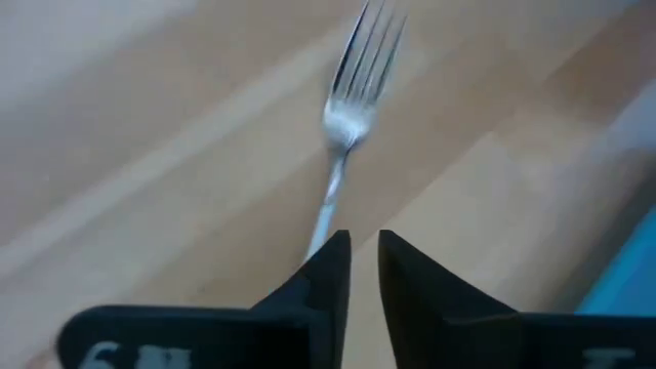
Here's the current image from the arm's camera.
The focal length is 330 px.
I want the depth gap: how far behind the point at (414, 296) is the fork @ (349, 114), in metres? About 0.104m.
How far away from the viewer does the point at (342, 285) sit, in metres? 0.072m from the camera.
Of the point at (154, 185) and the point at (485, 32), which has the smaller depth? The point at (154, 185) is nearer the lens.
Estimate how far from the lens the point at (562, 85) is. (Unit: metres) 0.210m.
